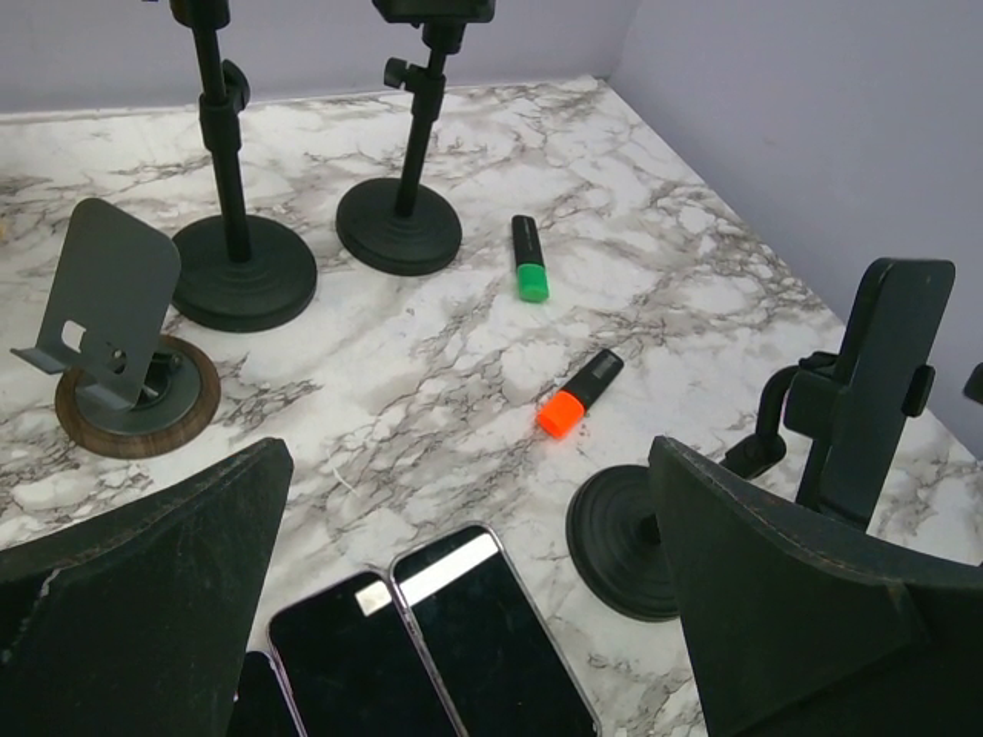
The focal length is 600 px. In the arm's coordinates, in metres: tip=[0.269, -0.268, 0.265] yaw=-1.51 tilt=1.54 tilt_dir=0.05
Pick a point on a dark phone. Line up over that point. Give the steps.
Dark phone: pixel (261, 713)
Spot straight below the gripper: (361, 668)
Error right in the image ≈ -0.048 m
Error up in the image ≈ -0.024 m
Image right, in the arm's axes = (cos(yaw), sin(yaw)) = (cos(-1.51), sin(-1.51)) = (0.061, -0.998)
Image up, in the arm's axes = (-sin(yaw), cos(yaw)) = (0.998, 0.061)
Move = error right · image right + error up · image up = -0.048 · (0.061, -0.998) + (-0.024) · (0.998, 0.061) = (-0.027, 0.046) m
New position = tip + move = (0.269, -0.268) + (-0.027, 0.046) = (0.242, -0.222) m
Length of the move = √((-0.027)² + 0.046²) = 0.053 m
Lined up to begin with (within 0.02 m)? 0.053 ≥ 0.02, so no
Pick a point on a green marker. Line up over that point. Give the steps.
Green marker: pixel (530, 269)
Spot straight below the gripper: (361, 668)
Error right in the image ≈ 0.106 m
Error up in the image ≈ 0.334 m
Image right, in the arm's axes = (cos(yaw), sin(yaw)) = (cos(-1.51), sin(-1.51)) = (0.061, -0.998)
Image up, in the arm's axes = (-sin(yaw), cos(yaw)) = (0.998, 0.061)
Move = error right · image right + error up · image up = 0.106 · (0.061, -0.998) + 0.334 · (0.998, 0.061) = (0.340, -0.085) m
New position = tip + move = (0.269, -0.268) + (0.340, -0.085) = (0.609, -0.353) m
Length of the move = √(0.340² + (-0.085)²) = 0.350 m
Lined up to begin with (within 0.02 m)? 0.350 ≥ 0.02, so no
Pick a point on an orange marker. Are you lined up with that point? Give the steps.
Orange marker: pixel (572, 403)
Spot straight below the gripper: (361, 668)
Error right in the image ≈ 0.136 m
Error up in the image ≈ 0.197 m
Image right, in the arm's axes = (cos(yaw), sin(yaw)) = (cos(-1.51), sin(-1.51)) = (0.061, -0.998)
Image up, in the arm's axes = (-sin(yaw), cos(yaw)) = (0.998, 0.061)
Move = error right · image right + error up · image up = 0.136 · (0.061, -0.998) + 0.197 · (0.998, 0.061) = (0.205, -0.124) m
New position = tip + move = (0.269, -0.268) + (0.205, -0.124) = (0.474, -0.392) m
Length of the move = √(0.205² + (-0.124)²) = 0.240 m
Lined up (within 0.02 m)? 0.240 ≥ 0.02, so no
